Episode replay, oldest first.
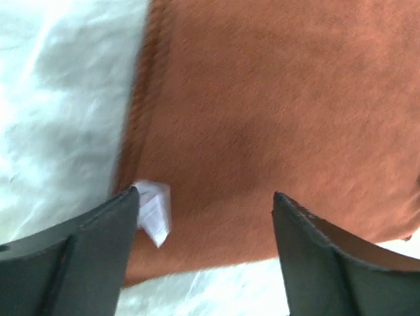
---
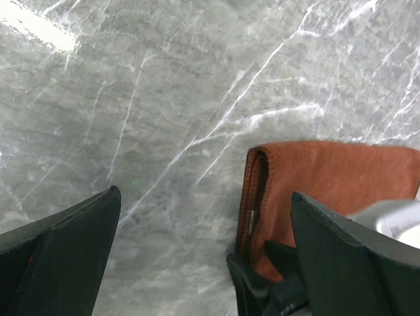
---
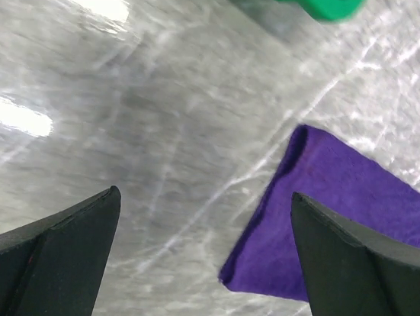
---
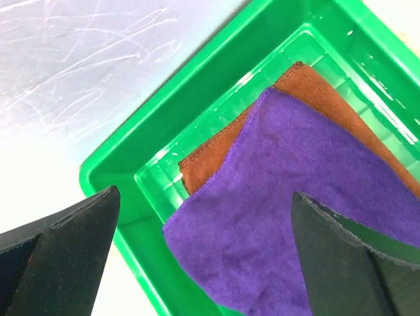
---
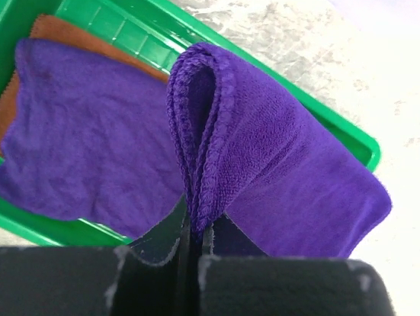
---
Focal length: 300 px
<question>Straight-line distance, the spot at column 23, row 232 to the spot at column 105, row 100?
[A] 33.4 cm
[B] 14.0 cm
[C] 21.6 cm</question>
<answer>B</answer>
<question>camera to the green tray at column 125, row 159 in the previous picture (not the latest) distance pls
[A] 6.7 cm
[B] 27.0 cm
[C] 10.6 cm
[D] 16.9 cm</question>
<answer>B</answer>
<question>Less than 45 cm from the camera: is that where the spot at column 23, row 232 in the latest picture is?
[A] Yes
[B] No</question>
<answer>A</answer>
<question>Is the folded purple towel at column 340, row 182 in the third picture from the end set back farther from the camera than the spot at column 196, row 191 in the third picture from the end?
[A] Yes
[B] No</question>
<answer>A</answer>
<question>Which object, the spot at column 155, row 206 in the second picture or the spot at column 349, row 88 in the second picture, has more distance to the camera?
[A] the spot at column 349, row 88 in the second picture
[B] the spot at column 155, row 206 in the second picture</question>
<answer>A</answer>
